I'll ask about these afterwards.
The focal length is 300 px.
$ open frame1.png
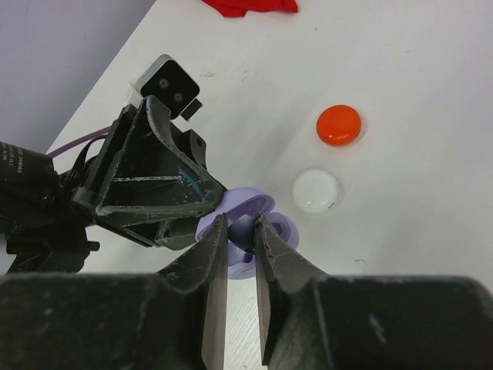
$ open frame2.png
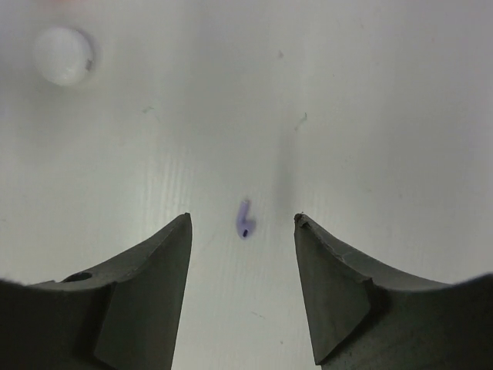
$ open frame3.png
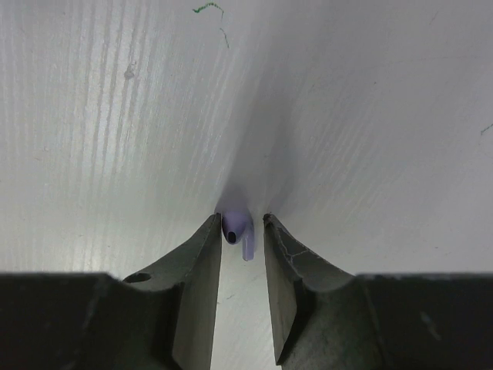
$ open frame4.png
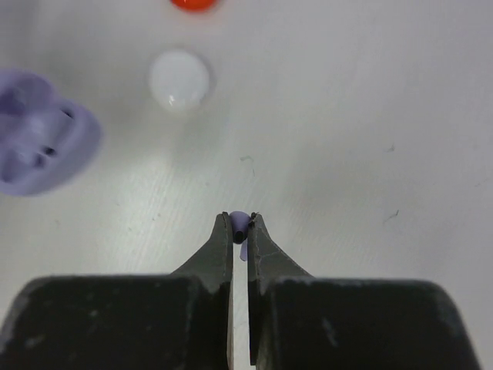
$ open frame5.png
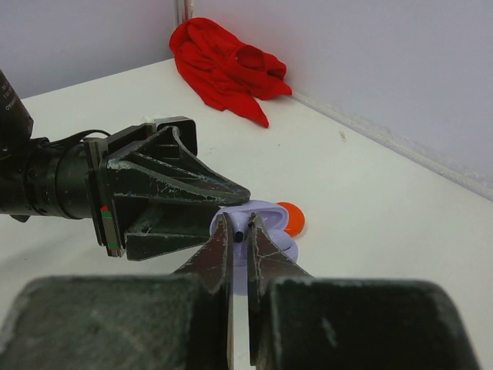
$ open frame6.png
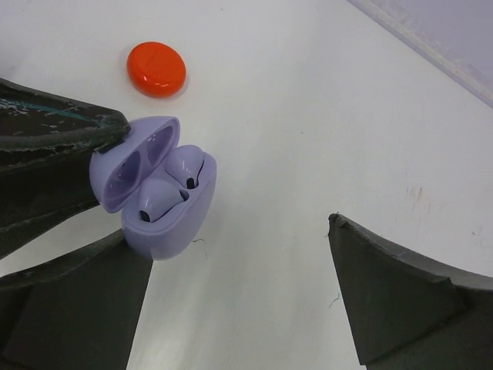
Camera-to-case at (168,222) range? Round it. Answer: I'd estimate 10 cm.
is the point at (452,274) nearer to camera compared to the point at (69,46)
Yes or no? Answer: Yes.
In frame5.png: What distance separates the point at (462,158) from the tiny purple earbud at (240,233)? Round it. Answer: I'd say 48 cm.
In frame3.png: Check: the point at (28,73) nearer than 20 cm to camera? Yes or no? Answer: Yes.
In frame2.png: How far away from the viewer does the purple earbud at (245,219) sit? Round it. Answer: The depth is 27 cm.
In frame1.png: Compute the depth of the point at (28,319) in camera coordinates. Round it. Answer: Close to 3 cm.
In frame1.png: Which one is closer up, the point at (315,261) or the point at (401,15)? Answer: Pretty sure it's the point at (315,261).
